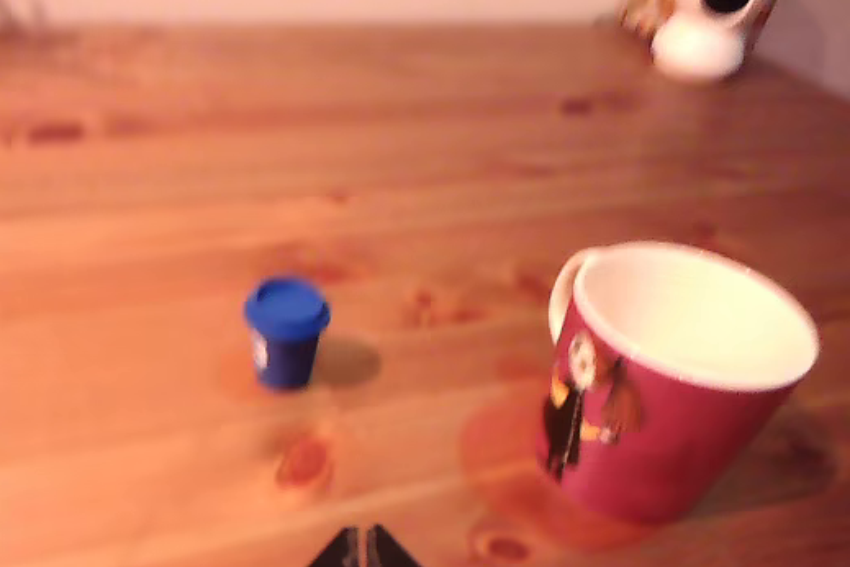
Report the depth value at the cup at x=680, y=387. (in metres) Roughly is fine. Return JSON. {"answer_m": 0.24}
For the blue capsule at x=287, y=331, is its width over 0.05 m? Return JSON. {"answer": false}
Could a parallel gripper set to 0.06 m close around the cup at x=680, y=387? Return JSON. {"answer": false}
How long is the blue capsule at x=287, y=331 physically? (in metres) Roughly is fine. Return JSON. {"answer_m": 0.05}
